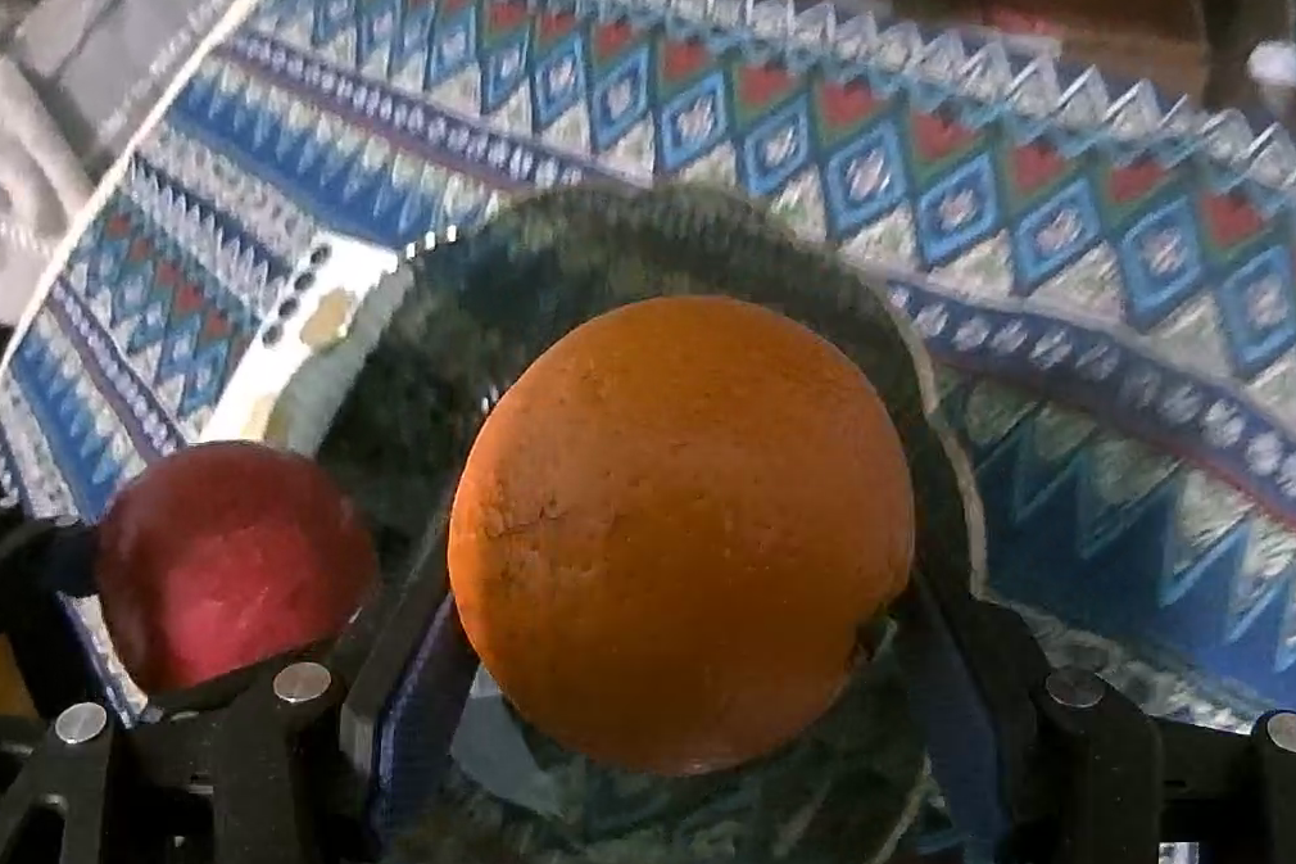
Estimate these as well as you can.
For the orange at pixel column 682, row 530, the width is 53 millimetres.
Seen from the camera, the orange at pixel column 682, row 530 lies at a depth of 81 millimetres.
